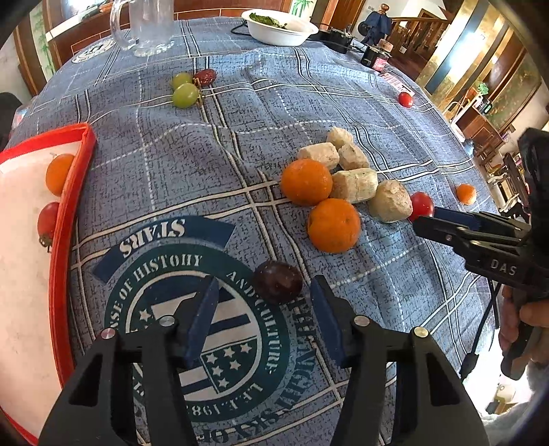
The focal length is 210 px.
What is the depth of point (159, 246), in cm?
12.4
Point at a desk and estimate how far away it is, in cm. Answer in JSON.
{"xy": [309, 113], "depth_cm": 20.5}
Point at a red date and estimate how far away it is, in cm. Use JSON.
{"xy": [206, 77], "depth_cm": 19.1}
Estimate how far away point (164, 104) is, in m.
0.179
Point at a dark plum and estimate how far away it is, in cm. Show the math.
Position in the image: (278, 281)
Opposite edges: (252, 282), (303, 282)
Apparent size = 303 - 252 = 51 px
Actual size ≈ 2.9 cm
Depth = focal length * actual size / apparent size = 210 * 2.9 / 51 = 11.9 cm
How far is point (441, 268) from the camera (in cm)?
15.4
